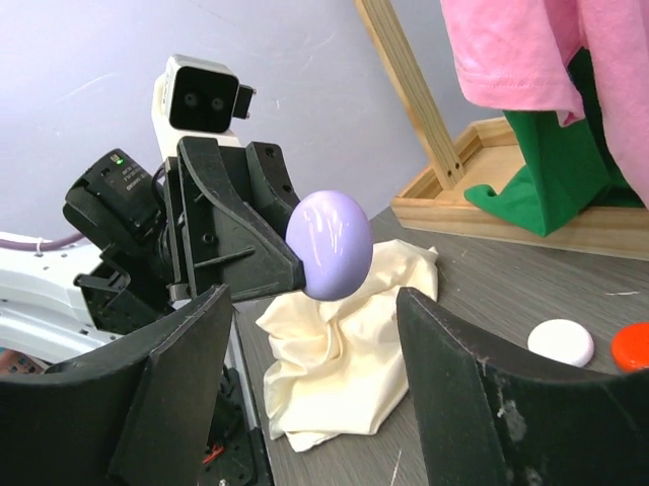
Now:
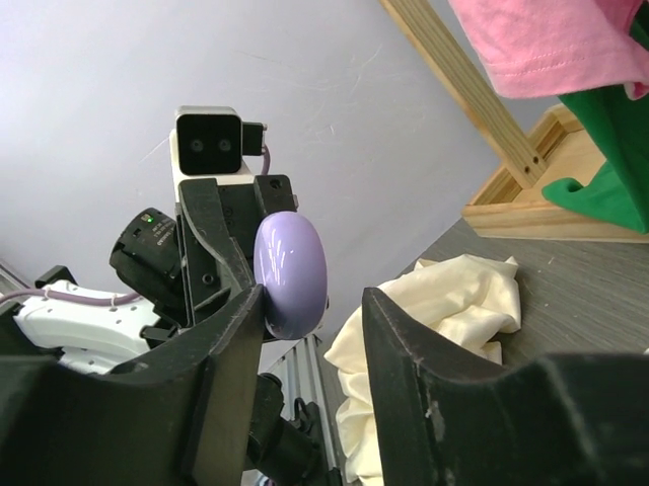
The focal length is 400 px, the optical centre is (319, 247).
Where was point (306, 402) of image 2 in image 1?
[228, 367]
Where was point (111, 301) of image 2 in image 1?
[36, 246]
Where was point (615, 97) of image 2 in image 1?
[544, 122]
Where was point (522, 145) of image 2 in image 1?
[448, 150]
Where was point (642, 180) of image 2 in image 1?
[551, 193]
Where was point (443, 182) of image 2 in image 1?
[373, 173]
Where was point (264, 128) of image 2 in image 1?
[253, 92]
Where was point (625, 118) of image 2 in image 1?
[548, 141]
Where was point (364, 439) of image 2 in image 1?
[291, 399]
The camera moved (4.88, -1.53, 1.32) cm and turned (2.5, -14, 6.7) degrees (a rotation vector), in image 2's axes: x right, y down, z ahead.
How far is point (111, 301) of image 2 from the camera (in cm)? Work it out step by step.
Same point in image 1: (36, 246)
Lens distortion: small
Corrected for the turn = (36, 246) rotated by (-2.5, 14, -6.7) degrees = (165, 286)
Parallax in x = 165 - 111 = 54 px
Pixels from centre = 165 - 319 = -154 px
Depth = (focal length · move right - pixels from centre · move ahead) / parallax = (400 · 4.88 - (-154) · 1.32) / 54 = (1952 - (-203.28)) / 54 = 2155.28 / 54 = 39.9 cm
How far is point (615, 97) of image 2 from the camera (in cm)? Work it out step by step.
Same point in image 1: (544, 122)
Lens distortion: small
Corrected for the turn = (544, 122) rotated by (-2.5, 14, -6.7) degrees = (671, 83)
Parallax in x = 671 - 615 = 56 px
Pixels from centre = 671 - 319 = 352 px
Depth = (focal length · move right - pixels from centre · move ahead) / parallax = (400 · 4.88 - 352 · 1.32) / 56 = (1952 - 464.64) / 56 = 1487.36 / 56 = 26.6 cm
